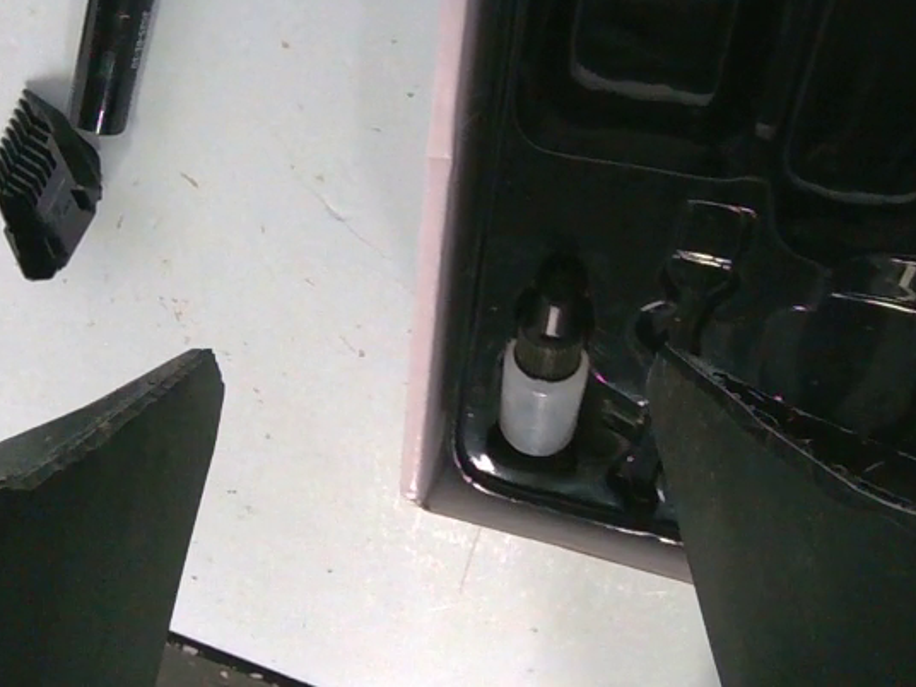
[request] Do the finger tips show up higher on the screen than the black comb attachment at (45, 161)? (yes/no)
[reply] No.
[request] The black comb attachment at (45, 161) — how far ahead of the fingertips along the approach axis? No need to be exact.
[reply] 11 cm more.
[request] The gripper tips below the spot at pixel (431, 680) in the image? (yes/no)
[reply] No.
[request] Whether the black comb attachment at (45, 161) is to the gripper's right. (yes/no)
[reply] No.
